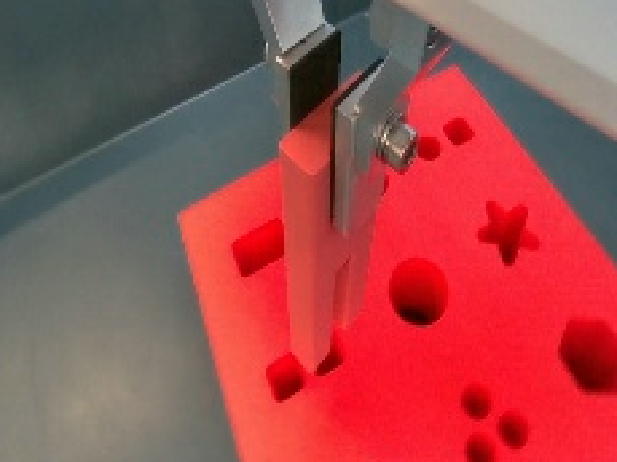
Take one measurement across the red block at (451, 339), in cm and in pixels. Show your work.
Real span ≈ 22.5 cm
Edge pixels: (240, 452), (604, 258)
Span in the image = √((604 - 240)² + (452 - 258)²) = 412 px
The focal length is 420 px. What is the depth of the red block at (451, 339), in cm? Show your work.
Depth = focal length × real span / span in the image = 420 × 22.5 / 412 = 22.9 cm
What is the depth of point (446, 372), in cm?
22.7
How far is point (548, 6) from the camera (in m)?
0.06
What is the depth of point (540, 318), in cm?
23.4
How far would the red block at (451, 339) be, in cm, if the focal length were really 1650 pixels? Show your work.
Depth = focal length × real span / span in the image = 1650 × 22.5 / 412 = 90.1 cm
